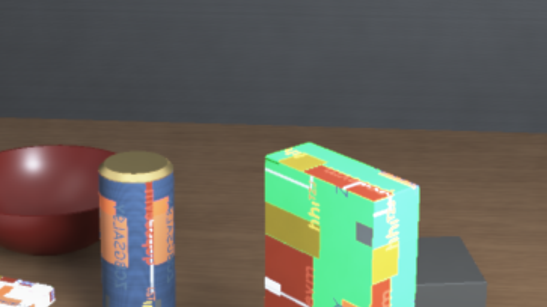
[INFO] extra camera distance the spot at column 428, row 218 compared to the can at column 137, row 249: 0.256 metres.
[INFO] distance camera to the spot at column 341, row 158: 0.855 metres.
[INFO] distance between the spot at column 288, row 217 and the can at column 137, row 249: 0.198 metres.
